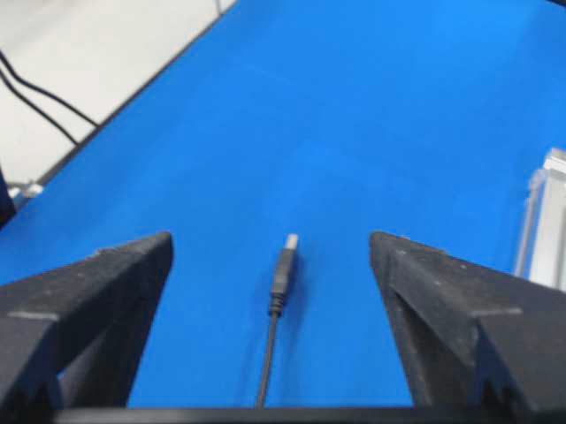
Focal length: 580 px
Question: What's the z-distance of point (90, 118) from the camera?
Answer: Estimated at 346 mm.

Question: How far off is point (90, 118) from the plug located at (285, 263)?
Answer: I'd say 162 mm.

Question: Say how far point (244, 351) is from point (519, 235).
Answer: Estimated: 168 mm.

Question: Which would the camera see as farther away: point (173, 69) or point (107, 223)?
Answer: My answer is point (173, 69).

